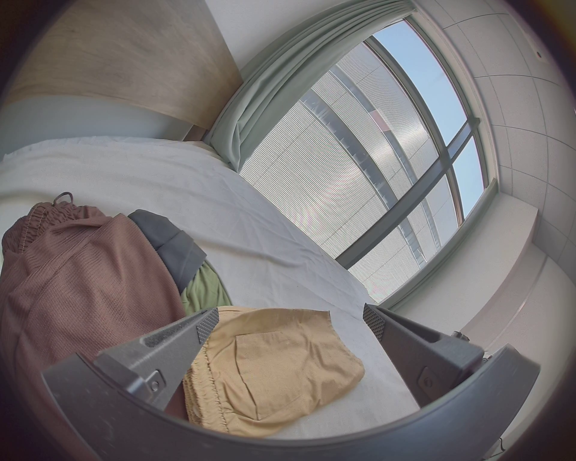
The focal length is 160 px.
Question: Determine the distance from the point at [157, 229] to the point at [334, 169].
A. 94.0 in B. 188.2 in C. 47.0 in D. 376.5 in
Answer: C

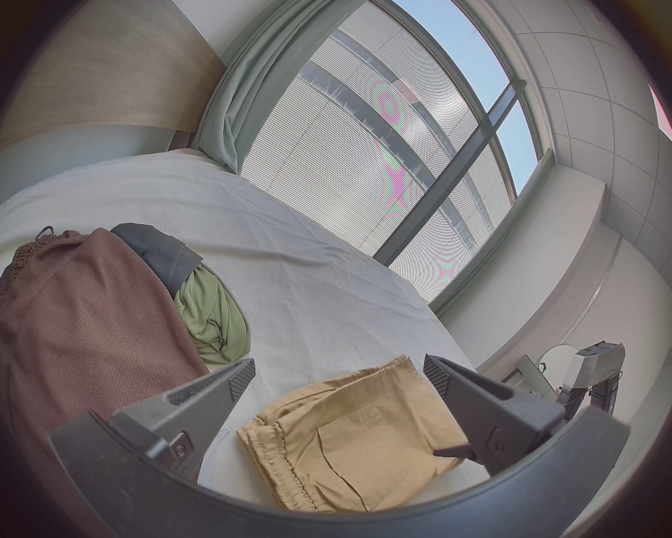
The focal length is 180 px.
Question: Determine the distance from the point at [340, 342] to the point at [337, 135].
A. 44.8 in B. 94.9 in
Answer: A

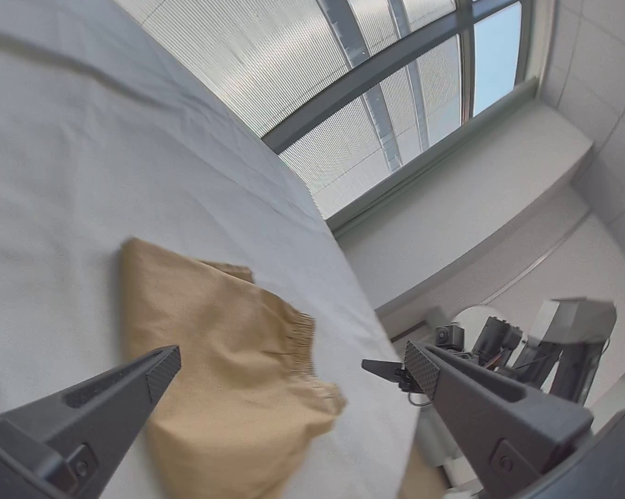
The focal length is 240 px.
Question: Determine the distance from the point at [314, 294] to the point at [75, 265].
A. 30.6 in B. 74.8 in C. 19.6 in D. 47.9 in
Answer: C

